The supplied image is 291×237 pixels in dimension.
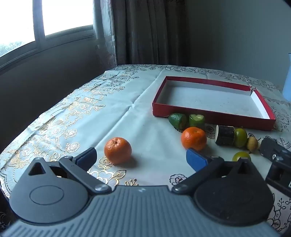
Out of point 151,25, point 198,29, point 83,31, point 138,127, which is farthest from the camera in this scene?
point 198,29

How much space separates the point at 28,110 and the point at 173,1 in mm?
1420

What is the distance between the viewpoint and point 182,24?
1.058 meters

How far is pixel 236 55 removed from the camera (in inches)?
35.06

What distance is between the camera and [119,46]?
0.731 meters

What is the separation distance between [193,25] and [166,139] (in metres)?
1.292

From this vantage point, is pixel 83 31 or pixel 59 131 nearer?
pixel 59 131

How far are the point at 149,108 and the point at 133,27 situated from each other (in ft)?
2.035

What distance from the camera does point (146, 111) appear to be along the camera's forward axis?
1.080 ft

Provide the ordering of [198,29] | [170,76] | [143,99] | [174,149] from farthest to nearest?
[198,29]
[170,76]
[143,99]
[174,149]

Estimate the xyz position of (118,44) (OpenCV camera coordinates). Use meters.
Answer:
(-0.139, -0.423, 0.719)

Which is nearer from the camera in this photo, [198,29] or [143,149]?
[143,149]

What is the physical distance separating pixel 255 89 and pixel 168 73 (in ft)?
1.172

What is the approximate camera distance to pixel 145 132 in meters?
0.269

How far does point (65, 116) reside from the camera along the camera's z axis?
34.1cm

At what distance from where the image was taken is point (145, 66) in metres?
0.662

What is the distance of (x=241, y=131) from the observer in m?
0.198

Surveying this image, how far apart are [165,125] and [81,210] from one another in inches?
9.91

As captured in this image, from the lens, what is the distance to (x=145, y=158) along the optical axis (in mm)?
214

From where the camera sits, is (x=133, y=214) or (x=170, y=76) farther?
(x=170, y=76)

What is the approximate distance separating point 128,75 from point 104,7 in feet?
1.645

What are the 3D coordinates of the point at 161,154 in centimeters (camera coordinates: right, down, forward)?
(3.2, 6.4, 21.9)

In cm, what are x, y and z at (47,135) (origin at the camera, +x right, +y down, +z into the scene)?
(-23.4, 4.8, 27.5)
